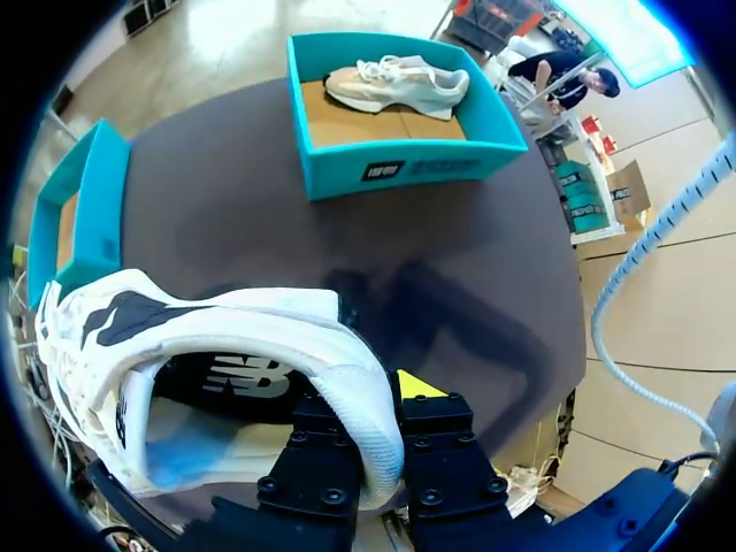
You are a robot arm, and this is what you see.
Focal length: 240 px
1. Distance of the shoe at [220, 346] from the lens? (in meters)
In camera coordinates, the shoe at [220, 346] has a depth of 0.068 m.
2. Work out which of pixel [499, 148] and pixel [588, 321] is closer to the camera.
In the depth comparison of pixel [499, 148] and pixel [588, 321], the closer one is pixel [499, 148].
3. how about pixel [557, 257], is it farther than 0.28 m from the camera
Yes.
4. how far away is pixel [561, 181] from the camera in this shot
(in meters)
By my estimate, pixel [561, 181] is 1.162 m from the camera.
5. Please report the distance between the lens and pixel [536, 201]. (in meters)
The estimated depth of pixel [536, 201] from the camera is 0.514 m.
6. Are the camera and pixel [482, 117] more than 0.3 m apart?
Yes.
